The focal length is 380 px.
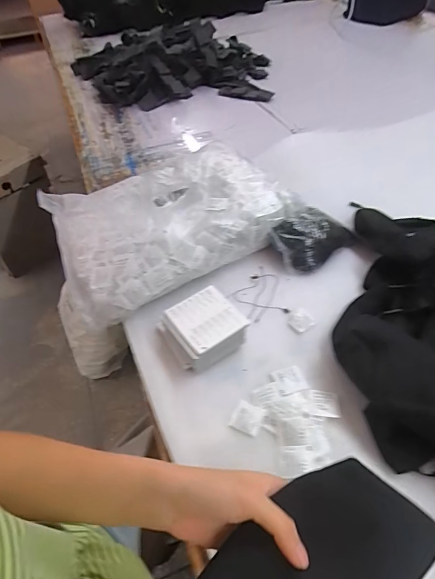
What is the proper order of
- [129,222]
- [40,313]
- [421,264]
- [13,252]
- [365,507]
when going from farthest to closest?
[13,252]
[40,313]
[129,222]
[421,264]
[365,507]

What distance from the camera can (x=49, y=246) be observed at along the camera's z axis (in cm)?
179.0

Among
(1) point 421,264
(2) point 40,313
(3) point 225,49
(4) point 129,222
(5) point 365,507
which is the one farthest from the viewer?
(2) point 40,313

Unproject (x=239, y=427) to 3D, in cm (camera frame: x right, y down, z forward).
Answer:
(3.0, 18.3, 50.2)

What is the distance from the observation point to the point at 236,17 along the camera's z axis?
2189 millimetres

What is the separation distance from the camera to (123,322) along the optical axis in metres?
0.636

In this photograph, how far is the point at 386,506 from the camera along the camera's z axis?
27.7cm

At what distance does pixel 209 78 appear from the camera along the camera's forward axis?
54.44 inches

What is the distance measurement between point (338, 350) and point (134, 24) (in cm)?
188.2

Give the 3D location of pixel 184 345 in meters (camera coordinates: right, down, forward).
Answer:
(-0.049, 0.082, 0.549)

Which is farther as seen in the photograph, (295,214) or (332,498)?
(295,214)

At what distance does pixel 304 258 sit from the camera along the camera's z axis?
682 mm

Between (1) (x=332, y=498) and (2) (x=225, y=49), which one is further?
(2) (x=225, y=49)

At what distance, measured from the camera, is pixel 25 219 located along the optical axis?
1.834 meters

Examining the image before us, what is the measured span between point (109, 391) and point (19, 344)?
48.5cm

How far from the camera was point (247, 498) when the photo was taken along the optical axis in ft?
0.936

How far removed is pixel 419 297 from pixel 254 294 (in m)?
0.257

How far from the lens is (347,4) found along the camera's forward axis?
1.978 m

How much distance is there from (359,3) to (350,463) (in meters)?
2.120

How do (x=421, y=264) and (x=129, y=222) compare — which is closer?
(x=421, y=264)

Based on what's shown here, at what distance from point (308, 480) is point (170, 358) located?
12.64 inches

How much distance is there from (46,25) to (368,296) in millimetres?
2411

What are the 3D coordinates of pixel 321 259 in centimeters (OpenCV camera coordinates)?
(19.4, -5.6, 70.4)
